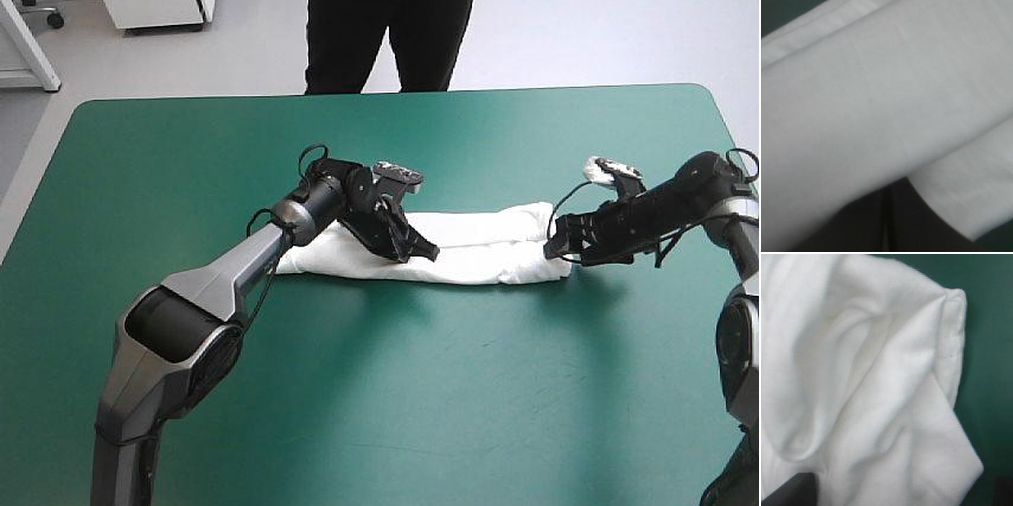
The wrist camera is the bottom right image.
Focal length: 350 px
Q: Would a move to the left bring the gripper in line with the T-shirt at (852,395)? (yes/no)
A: Yes
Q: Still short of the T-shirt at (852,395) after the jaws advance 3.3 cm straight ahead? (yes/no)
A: No
